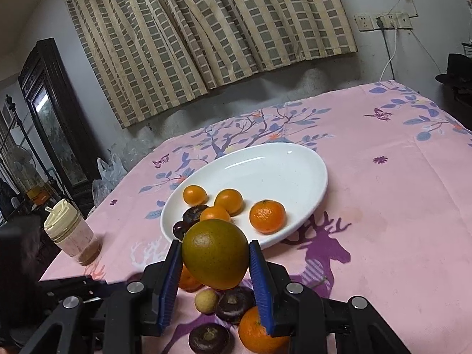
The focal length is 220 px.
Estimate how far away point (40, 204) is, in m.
2.275
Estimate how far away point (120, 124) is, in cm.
143.5
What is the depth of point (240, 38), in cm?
82.3
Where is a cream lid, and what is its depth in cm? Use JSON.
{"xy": [62, 217], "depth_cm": 33.2}
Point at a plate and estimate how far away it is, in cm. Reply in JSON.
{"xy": [269, 168], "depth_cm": 37.2}
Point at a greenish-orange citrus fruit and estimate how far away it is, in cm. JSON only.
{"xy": [215, 255], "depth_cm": 11.0}
